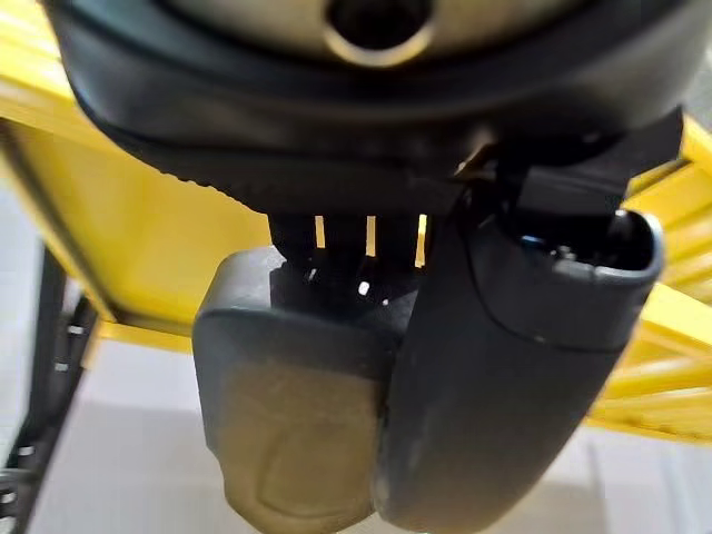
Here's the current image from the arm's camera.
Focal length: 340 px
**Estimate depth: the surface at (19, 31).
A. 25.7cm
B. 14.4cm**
B.

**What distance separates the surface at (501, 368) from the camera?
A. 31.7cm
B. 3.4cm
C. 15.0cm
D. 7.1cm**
D.

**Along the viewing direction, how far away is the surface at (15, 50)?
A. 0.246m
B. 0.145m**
B.

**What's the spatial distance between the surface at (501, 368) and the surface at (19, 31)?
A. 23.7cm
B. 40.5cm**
A.

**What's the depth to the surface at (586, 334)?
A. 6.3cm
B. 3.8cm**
A.

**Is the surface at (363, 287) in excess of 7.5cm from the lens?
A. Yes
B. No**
A.

